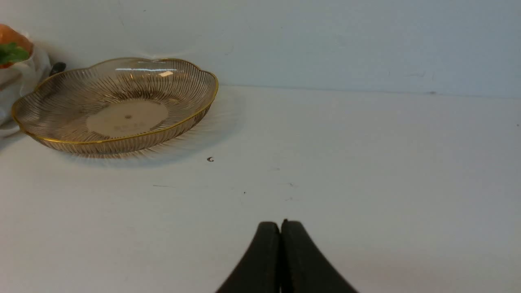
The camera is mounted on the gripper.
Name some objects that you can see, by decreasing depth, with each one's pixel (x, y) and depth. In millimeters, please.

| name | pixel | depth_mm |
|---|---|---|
| black plastic object | [58, 67] | 574 |
| amber glass bowl | [119, 105] | 522 |
| orange vegetable | [7, 35] | 487 |
| green leaf | [10, 52] | 481 |
| white plastic bag | [19, 79] | 472 |

